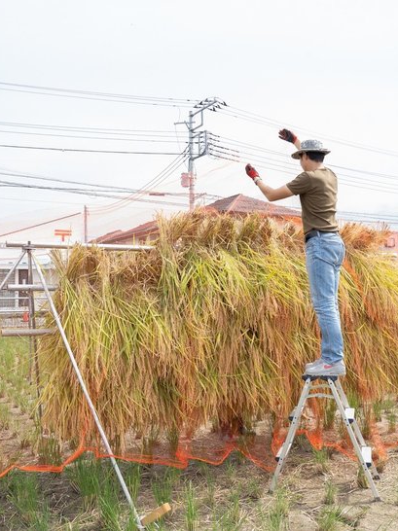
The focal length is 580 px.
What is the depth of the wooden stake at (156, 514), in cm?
314.8
